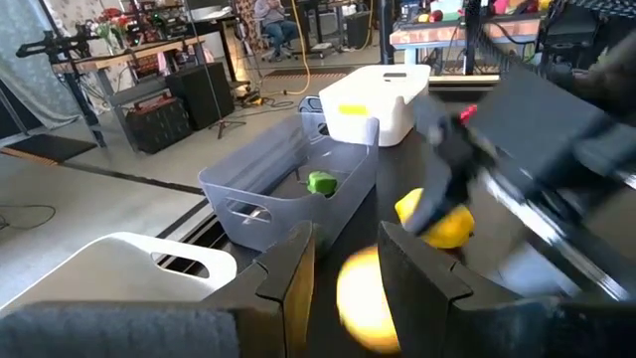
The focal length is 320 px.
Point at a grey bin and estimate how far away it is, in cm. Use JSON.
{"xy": [261, 199], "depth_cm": 27.7}
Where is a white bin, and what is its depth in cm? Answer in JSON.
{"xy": [111, 272], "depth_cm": 25.2}
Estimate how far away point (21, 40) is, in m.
3.414
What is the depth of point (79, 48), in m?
2.987
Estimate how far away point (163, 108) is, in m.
3.002
